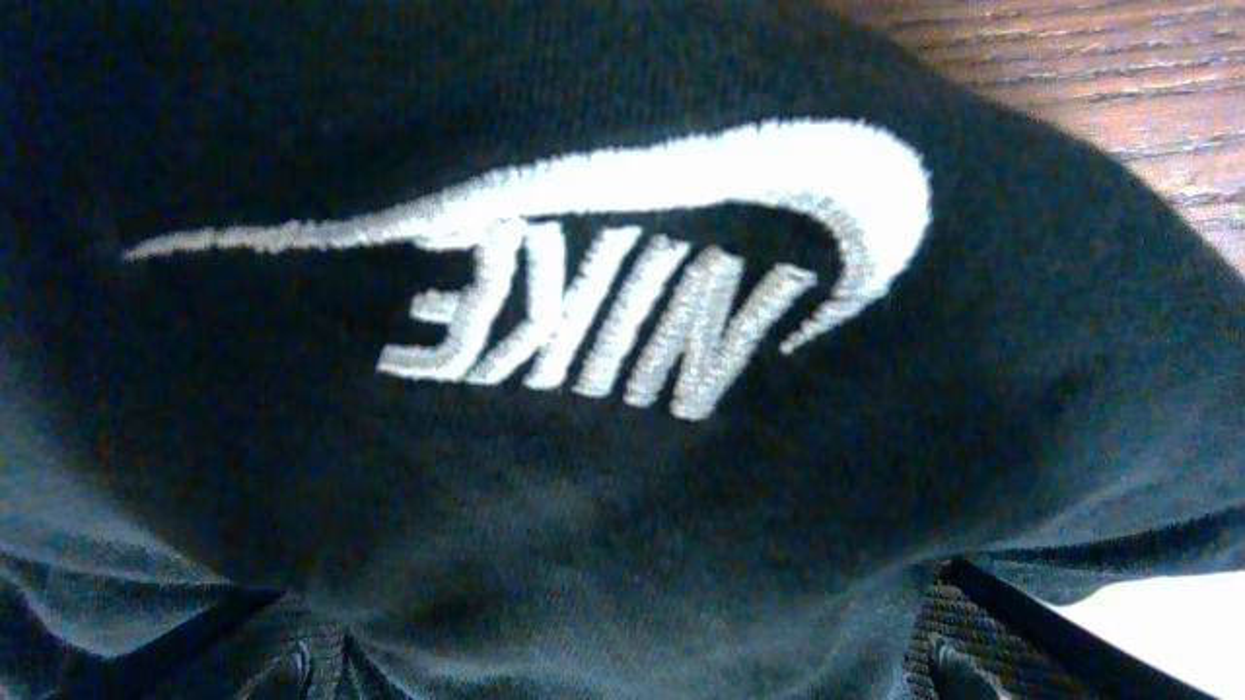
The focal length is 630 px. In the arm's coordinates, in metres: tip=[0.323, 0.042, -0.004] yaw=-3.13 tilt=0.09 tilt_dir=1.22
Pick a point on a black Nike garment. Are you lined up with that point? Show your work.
Black Nike garment: at (582, 485)
Spot straight below the gripper: (619, 574)
Error right in the image ≈ -0.005 m
Error up in the image ≈ 0.025 m
Image right, in the arm's axes = (cos(yaw), sin(yaw)) = (cos(-3.13), sin(-3.13)) = (-1.000, -0.012)
Image up, in the arm's axes = (-sin(yaw), cos(yaw)) = (0.012, -1.000)
Move = error right · image right + error up · image up = -0.005 · (-1.000, -0.012) + 0.025 · (0.012, -1.000) = (0.005, -0.025) m
Target = tip + move = (0.323, 0.042) + (0.005, -0.025) = (0.328, 0.017) m
Distance to move = √(0.005² + (-0.025)²) = 0.025 m
Lined up (within 0.02 m)? 0.025 ≥ 0.02, so no
